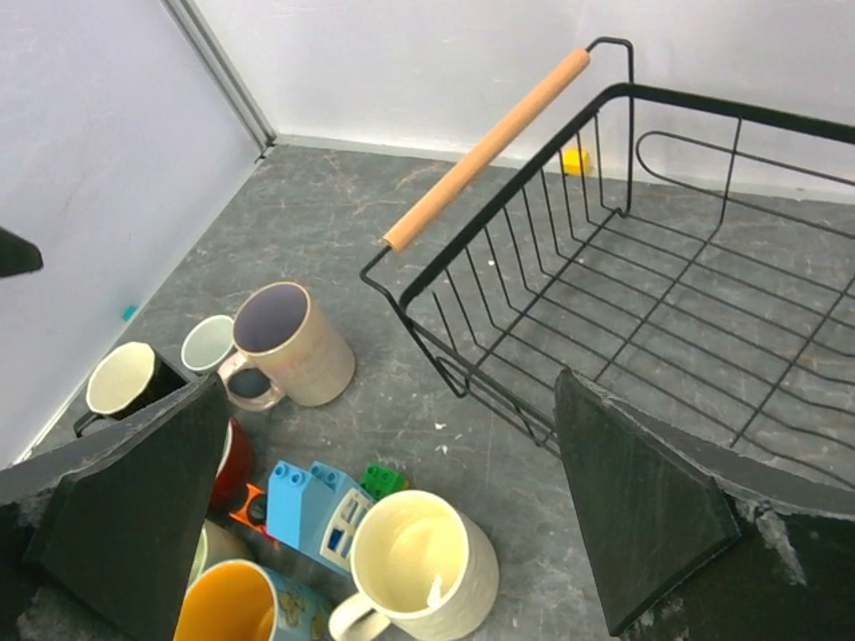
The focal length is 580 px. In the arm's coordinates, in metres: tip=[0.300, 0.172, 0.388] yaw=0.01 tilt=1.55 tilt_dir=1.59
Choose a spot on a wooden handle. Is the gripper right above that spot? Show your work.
Wooden handle: at (502, 134)
Where the gripper would land: (560, 636)
Gap right in the picture: about 0.033 m (measured in the arm's xy plane; from this camera angle, the point appears left of the landing spot)
Gap up in the picture: about 0.329 m
Picture right, in the arm's axes = (cos(yaw), sin(yaw)) = (cos(0.01), sin(0.01)) = (1.000, 0.010)
Picture up, in the arm's axes = (-sin(yaw), cos(yaw)) = (-0.010, 1.000)
Move = gap right * picture right + gap up * picture up = 0.033 * (1.000, 0.010) + 0.329 * (-0.010, 1.000) = (0.030, 0.329) m
Goal = tip + move = (0.300, 0.172) + (0.030, 0.329) = (0.330, 0.501) m
Distance to move = sqrt(0.030^2 + 0.329^2) = 0.330 m
Lined up (within 0.02 m)? 0.330 >= 0.02, so no
